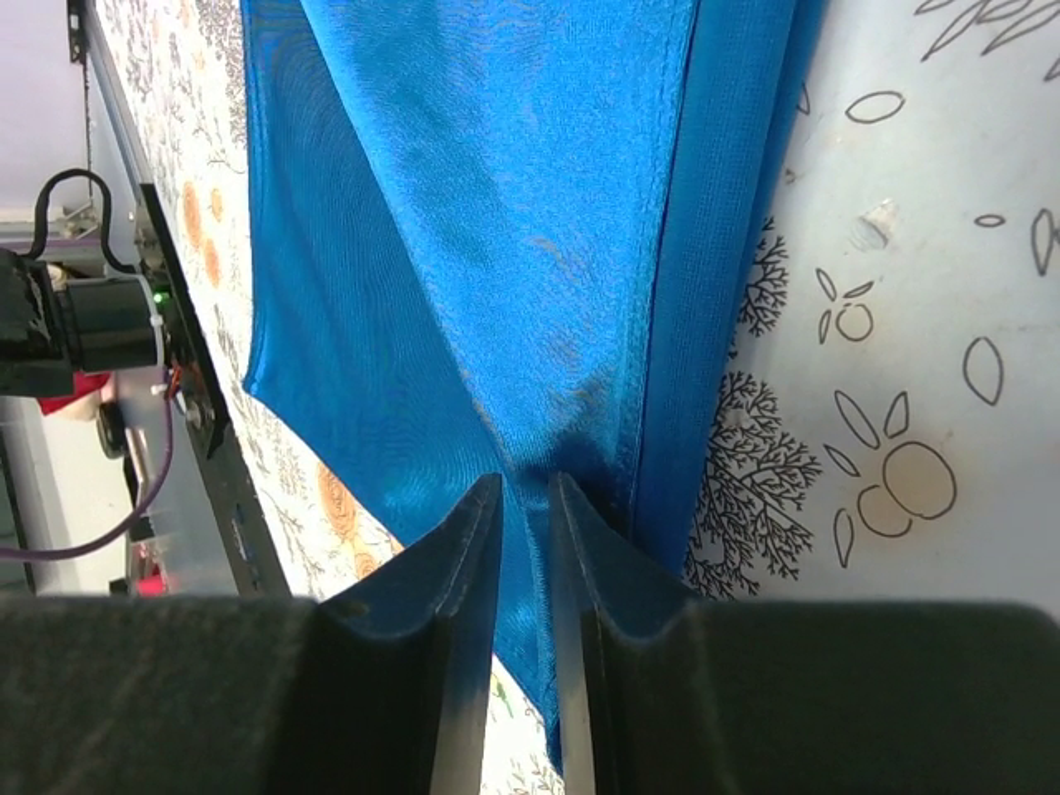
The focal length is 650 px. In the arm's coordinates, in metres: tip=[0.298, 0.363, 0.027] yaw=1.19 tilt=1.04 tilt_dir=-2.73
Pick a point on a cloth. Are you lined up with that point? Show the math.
Cloth: pixel (509, 197)
Spot straight below the gripper: (543, 483)
Offset right in the image ≈ -0.011 m
Offset up in the image ≈ 0.066 m
Image right, in the arm's axes = (cos(yaw), sin(yaw)) = (cos(1.19), sin(1.19)) = (0.372, 0.928)
Image up, in the arm's axes = (-sin(yaw), cos(yaw)) = (-0.928, 0.372)
Move = offset right · image right + offset up · image up = -0.011 · (0.372, 0.928) + 0.066 · (-0.928, 0.372) = (-0.065, 0.014) m
Target = tip + move = (0.298, 0.363) + (-0.065, 0.014) = (0.233, 0.377) m
Distance to move = √((-0.065)² + 0.014²) = 0.066 m
Lined up (within 0.02 m)? 0.066 ≥ 0.02, so no
